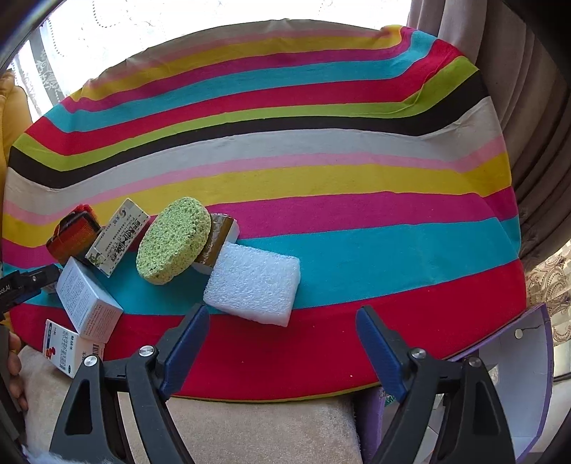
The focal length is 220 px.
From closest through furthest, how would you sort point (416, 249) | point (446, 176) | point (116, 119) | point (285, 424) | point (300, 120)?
1. point (285, 424)
2. point (416, 249)
3. point (446, 176)
4. point (300, 120)
5. point (116, 119)

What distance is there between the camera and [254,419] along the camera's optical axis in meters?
0.113

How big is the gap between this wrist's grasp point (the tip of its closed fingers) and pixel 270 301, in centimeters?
1.1

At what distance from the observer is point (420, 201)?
0.682ft

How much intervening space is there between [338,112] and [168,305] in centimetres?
35.8

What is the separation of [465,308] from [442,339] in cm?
4.3

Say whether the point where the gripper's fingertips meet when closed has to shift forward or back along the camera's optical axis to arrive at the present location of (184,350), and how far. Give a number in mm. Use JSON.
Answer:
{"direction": "back", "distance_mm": 50}

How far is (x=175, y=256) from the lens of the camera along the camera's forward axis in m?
0.139

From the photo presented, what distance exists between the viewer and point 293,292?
0.141 meters

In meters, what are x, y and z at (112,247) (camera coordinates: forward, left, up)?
(0.162, 0.158, -0.002)

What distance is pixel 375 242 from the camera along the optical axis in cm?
18.5

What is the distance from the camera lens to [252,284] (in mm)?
142

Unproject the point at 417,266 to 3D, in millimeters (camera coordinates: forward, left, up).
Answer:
(171, -123, -18)

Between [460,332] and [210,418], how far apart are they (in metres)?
0.216

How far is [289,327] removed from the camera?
0.504ft

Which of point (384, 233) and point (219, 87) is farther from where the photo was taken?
point (219, 87)

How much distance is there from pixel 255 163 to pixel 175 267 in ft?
0.508

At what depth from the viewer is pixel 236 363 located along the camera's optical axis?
14.1 cm

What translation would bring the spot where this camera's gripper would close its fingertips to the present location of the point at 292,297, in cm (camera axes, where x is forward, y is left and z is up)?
(1.1, -0.6, 0.3)

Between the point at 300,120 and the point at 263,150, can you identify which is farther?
the point at 300,120

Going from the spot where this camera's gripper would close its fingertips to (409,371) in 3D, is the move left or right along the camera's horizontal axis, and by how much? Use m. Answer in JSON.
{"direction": "right", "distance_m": 0.047}

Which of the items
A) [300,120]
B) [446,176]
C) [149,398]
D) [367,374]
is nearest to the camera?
[149,398]

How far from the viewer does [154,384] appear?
0.055 m

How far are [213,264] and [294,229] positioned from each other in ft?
0.255

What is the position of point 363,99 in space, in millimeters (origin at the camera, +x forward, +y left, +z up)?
(312, -149, 266)

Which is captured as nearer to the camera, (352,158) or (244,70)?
(352,158)

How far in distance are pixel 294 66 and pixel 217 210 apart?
366 mm
